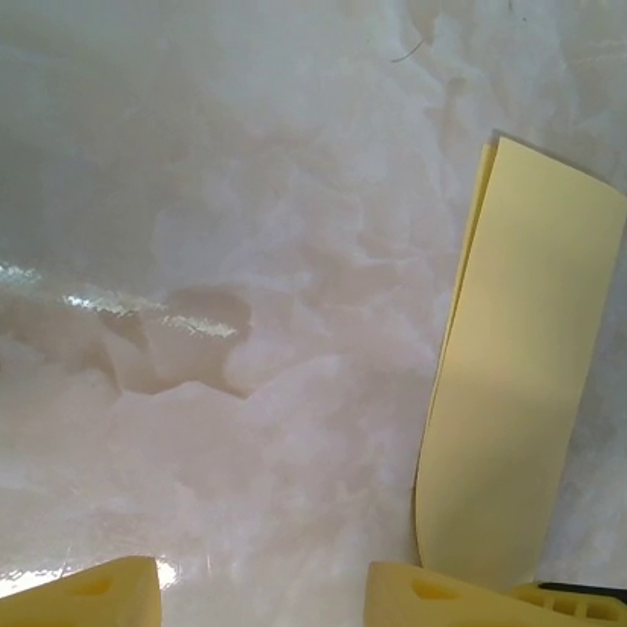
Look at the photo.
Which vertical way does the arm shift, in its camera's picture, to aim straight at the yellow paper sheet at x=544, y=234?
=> Head up to aim at the yellow paper sheet at x=544, y=234.
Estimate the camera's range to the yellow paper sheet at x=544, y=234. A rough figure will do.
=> Maybe 216 millimeters.
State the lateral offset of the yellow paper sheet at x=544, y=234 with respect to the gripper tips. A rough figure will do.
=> It comes to 102 millimeters to the right.
